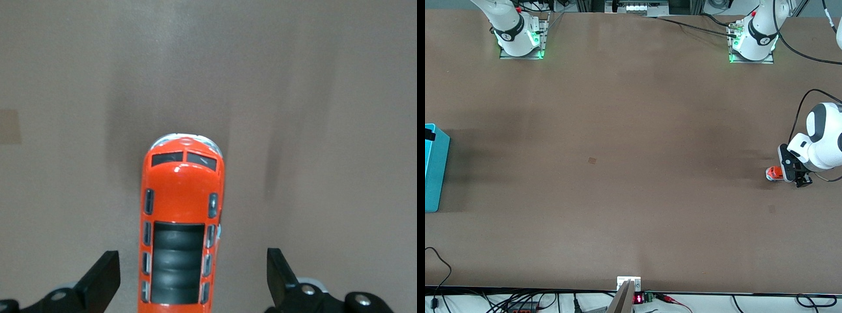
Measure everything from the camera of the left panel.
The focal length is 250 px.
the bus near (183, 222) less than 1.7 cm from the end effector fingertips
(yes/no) No.
